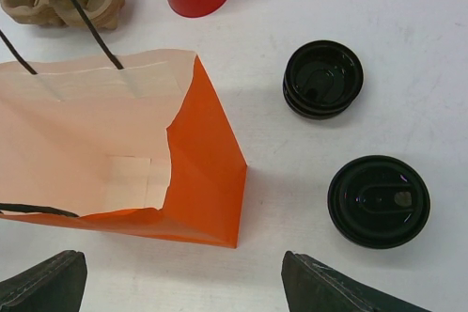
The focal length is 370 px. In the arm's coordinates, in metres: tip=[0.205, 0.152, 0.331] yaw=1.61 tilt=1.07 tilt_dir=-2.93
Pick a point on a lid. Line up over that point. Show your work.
Lid: at (379, 199)
Spot straight below the gripper: (259, 255)
Offset right in the image ~ 0.119 m
Offset up in the image ~ 0.048 m
Image right, in the arm's axes = (cos(yaw), sin(yaw)) = (cos(1.61), sin(1.61)) = (-0.039, 0.999)
Image up, in the arm's axes = (-sin(yaw), cos(yaw)) = (-0.999, -0.039)
Move = offset right * image right + offset up * image up = 0.119 * (-0.039, 0.999) + 0.048 * (-0.999, -0.039) = (-0.053, 0.117) m
Goal = tip + move = (0.205, 0.152) + (-0.053, 0.117) = (0.152, 0.269) m
Distance to move = sqrt((-0.053)**2 + 0.117**2) = 0.128 m
Already lined up (within 0.02 m)? 0.128 >= 0.02, so no
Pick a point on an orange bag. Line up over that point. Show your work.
Orange bag: at (131, 149)
Spot straight below the gripper: (259, 255)
Offset right in the image ~ -0.159 m
Offset up in the image ~ 0.138 m
Image right, in the arm's axes = (cos(yaw), sin(yaw)) = (cos(1.61), sin(1.61)) = (-0.039, 0.999)
Image up, in the arm's axes = (-sin(yaw), cos(yaw)) = (-0.999, -0.039)
Move = offset right * image right + offset up * image up = -0.159 * (-0.039, 0.999) + 0.138 * (-0.999, -0.039) = (-0.132, -0.164) m
Goal = tip + move = (0.205, 0.152) + (-0.132, -0.164) = (0.073, -0.012) m
Distance to move = sqrt((-0.132)**2 + (-0.164)**2) = 0.211 m
Already lined up (within 0.02 m)? 0.211 >= 0.02, so no
